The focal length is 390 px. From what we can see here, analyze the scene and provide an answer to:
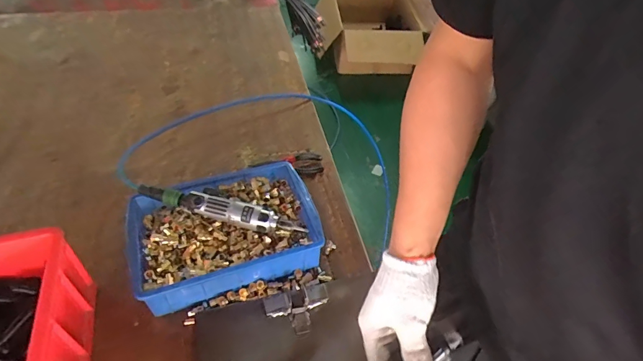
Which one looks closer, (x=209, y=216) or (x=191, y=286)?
(x=191, y=286)

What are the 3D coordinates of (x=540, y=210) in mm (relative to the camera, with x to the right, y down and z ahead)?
(154, 21, 276)

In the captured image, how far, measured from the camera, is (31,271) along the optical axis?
571 mm

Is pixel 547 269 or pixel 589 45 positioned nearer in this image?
pixel 589 45

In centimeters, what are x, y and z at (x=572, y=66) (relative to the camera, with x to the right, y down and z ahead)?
(15.2, -6.9, 23.8)

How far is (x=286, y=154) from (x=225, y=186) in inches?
8.19

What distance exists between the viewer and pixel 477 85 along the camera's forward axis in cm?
43.0

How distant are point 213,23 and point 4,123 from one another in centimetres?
70.6

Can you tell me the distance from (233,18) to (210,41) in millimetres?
182

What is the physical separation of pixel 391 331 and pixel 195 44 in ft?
3.54

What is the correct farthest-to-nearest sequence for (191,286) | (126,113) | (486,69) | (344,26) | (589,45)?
(344,26) → (126,113) → (191,286) → (486,69) → (589,45)

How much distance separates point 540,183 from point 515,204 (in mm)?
30

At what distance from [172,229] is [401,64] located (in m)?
1.99

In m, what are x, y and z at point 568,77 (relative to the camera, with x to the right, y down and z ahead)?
(0.152, -0.063, 0.241)

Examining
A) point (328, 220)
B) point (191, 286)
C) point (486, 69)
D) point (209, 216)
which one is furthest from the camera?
point (328, 220)

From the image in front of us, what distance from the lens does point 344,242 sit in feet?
2.37

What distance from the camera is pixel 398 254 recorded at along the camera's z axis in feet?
1.42

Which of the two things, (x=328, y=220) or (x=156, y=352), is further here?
(x=328, y=220)

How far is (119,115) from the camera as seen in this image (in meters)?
0.92

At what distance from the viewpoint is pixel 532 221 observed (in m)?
0.28

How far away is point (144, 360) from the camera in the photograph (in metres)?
0.57

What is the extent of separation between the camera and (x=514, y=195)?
0.974 ft

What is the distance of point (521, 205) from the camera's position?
29.1 centimetres
